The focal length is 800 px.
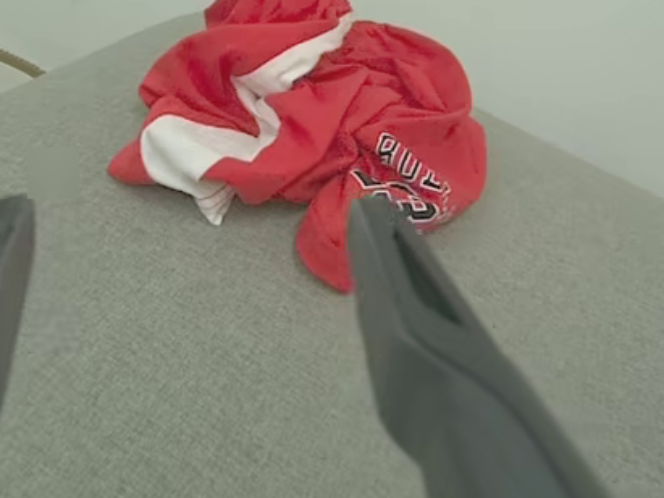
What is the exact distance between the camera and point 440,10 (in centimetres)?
71.4

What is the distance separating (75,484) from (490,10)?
1.875 feet

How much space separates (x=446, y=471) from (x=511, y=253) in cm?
34.2

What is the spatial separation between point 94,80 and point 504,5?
0.400 m

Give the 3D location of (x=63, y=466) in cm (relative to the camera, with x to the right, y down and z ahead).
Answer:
(-8.8, 7.2, 25.9)

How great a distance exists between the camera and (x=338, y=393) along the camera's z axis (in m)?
0.309

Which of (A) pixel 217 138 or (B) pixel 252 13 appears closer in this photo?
(A) pixel 217 138

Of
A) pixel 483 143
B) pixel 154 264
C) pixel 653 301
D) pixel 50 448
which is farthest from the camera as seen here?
pixel 483 143

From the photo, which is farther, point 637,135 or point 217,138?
point 637,135

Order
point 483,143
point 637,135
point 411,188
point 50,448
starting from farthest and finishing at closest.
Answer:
point 637,135 > point 483,143 > point 411,188 > point 50,448

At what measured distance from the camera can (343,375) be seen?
31.5 cm

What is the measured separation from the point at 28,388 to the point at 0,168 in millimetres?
125

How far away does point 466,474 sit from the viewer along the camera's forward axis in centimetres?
7.5

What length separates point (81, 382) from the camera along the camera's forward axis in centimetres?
28.1

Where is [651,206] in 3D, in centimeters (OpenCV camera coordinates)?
(19.2, -2.8, 52.6)

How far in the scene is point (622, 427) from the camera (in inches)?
13.53

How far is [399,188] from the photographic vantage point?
367 millimetres

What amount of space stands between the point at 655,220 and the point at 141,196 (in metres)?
0.315

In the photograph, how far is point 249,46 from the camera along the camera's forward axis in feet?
1.224

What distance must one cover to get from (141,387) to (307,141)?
0.133 meters

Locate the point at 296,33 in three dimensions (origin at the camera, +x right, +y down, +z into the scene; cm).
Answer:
(-1.7, -10.4, 37.7)

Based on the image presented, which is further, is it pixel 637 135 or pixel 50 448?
pixel 637 135

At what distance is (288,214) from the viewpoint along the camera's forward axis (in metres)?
0.375
